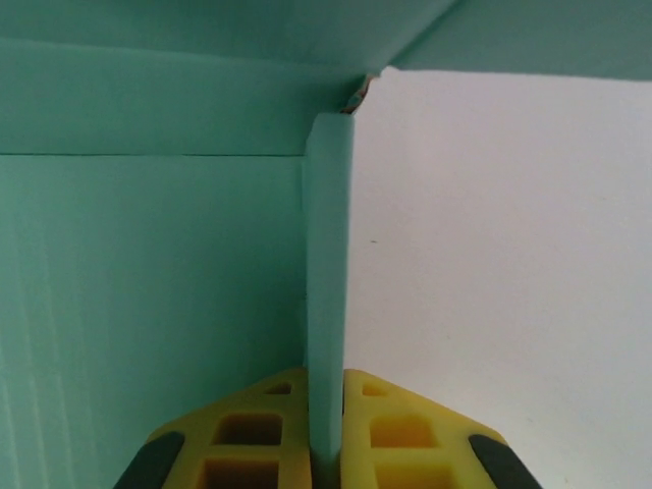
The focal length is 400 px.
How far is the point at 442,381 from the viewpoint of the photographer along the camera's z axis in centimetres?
11.6

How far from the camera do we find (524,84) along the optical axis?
11.0 cm

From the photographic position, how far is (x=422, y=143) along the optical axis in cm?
10.2

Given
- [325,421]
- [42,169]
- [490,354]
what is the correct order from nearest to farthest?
[325,421] → [42,169] → [490,354]

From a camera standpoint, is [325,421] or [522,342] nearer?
[325,421]

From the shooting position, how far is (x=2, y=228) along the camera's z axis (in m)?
0.090

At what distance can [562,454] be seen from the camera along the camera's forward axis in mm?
140

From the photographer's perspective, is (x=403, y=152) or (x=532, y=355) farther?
(x=532, y=355)

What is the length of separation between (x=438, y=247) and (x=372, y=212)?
2.3 centimetres

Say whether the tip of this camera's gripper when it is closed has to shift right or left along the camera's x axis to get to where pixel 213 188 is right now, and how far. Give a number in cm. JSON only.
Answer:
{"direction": "left", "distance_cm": 2.8}

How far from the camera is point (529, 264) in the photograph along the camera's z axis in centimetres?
12.1

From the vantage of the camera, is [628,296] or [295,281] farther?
[628,296]

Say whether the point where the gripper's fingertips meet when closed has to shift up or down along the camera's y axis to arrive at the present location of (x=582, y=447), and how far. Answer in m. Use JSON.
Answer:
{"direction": "down", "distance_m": 0.039}

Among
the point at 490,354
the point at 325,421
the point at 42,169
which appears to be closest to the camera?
the point at 325,421

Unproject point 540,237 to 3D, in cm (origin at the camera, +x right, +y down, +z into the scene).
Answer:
(6.5, -0.2, 12.1)

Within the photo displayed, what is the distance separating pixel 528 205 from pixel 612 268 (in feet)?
0.152

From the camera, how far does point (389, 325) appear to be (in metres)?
0.106

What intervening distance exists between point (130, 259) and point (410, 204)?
0.231 feet

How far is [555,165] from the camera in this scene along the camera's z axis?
119mm

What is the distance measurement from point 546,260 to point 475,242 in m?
0.029

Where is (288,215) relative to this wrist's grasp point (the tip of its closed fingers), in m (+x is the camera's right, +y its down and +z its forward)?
(-0.011, -0.043, 0.003)

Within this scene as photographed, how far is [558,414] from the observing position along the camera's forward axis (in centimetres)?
13.6

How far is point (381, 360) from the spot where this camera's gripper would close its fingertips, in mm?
19

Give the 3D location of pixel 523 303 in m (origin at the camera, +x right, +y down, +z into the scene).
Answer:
(0.060, 0.018, 0.122)

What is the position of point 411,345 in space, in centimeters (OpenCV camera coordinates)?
(2.3, 2.8, 11.0)

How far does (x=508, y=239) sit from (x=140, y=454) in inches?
4.13
